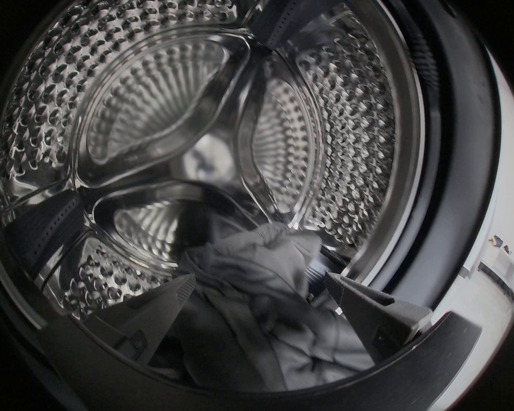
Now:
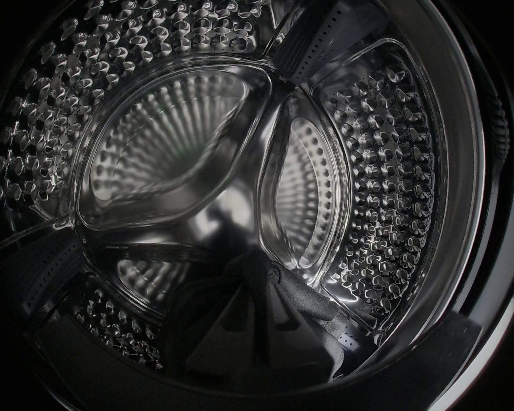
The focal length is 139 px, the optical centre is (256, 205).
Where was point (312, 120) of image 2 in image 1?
[287, 80]
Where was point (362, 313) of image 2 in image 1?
[336, 250]
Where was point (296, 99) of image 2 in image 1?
[271, 62]
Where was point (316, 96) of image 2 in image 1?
[292, 59]
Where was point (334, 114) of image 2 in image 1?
[307, 75]
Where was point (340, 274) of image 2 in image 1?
[315, 216]
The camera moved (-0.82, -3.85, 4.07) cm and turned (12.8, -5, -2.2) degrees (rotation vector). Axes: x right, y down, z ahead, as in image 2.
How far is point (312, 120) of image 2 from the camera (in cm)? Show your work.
Match in image 1: (287, 80)
Lens distortion: too large to triangulate
Estimated depth ≈ 21.2 cm
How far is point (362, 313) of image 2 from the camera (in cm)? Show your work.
Match in image 1: (336, 250)
Lens distortion: too large to triangulate
Estimated depth ≈ 16.2 cm
